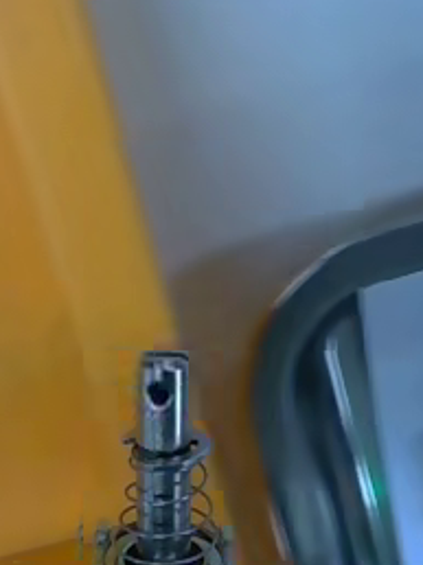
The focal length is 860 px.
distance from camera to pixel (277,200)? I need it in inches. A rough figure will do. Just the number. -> 8
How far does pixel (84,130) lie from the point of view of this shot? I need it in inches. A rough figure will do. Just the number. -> 5
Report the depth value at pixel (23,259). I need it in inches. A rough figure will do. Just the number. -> 8
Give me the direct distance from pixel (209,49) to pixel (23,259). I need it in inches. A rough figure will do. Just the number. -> 3
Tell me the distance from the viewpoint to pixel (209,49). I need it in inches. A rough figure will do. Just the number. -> 8
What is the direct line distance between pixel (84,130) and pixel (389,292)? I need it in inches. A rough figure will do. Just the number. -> 4
